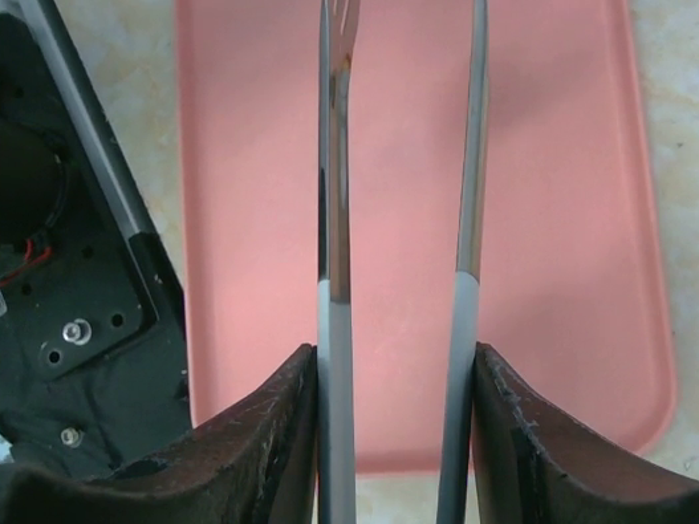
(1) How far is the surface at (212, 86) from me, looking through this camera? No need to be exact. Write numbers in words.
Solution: Three hundred nine millimetres
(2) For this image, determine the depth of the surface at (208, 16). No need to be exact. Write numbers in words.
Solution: Three hundred fourteen millimetres
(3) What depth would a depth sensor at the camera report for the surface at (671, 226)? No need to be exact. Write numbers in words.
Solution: Two hundred forty-one millimetres
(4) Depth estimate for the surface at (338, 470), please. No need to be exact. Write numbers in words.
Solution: One hundred sixteen millimetres
